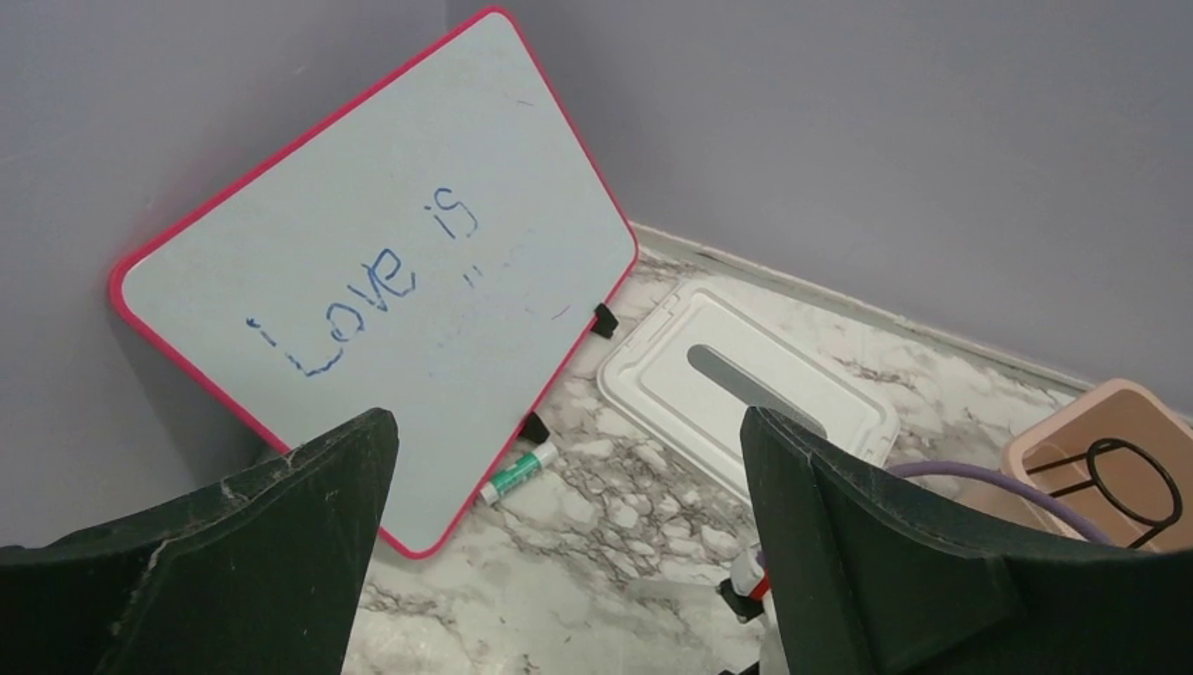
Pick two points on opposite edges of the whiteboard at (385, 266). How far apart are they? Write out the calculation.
Real size ≈ 29.8 cm
Opposite edges: (297, 139), (509, 444)
Apparent size = √((509 - 297)² + (444 - 139)²) = 371 px
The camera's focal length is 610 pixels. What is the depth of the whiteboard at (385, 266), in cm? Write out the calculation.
Depth = focal length × real size / apparent size = 610 × 29.8 / 371 = 49.0 cm
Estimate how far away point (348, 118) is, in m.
0.448
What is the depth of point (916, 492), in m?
0.093
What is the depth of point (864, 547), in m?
0.085
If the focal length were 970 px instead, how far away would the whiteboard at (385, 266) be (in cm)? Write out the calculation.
Depth = focal length × real size / apparent size = 970 × 29.8 / 371 = 77.9 cm
